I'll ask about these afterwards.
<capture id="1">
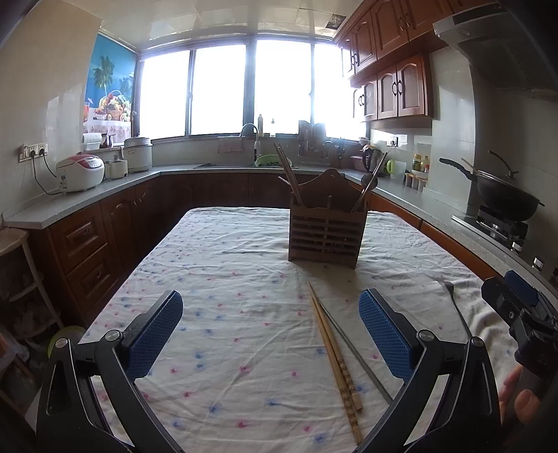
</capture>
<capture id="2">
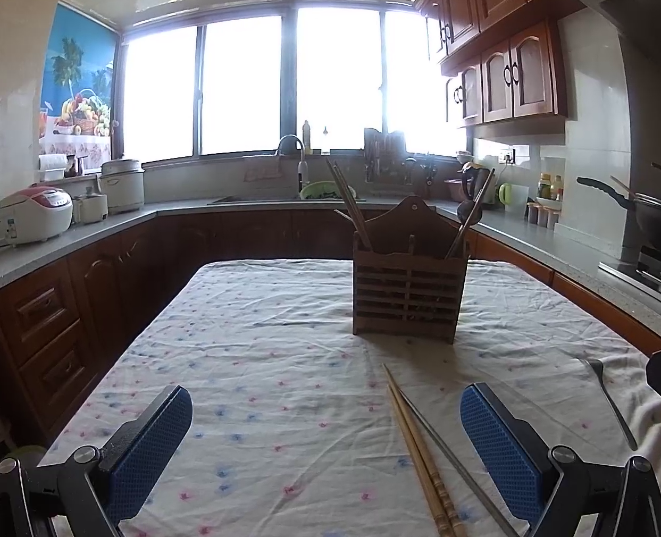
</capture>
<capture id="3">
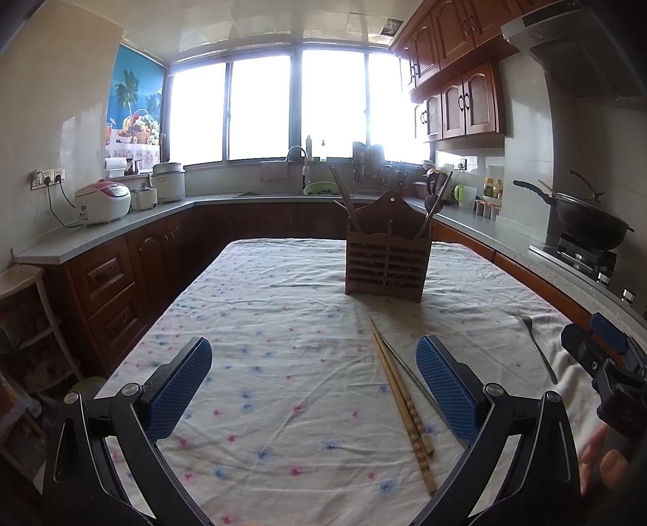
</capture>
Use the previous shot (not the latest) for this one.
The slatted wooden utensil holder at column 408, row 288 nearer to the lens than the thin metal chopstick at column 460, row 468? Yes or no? no
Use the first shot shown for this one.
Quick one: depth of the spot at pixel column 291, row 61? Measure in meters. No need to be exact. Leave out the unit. 1.8
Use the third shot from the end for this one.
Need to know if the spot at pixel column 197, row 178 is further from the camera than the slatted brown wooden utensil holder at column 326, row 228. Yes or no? yes
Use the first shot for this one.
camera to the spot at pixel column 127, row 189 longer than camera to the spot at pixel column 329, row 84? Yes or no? no
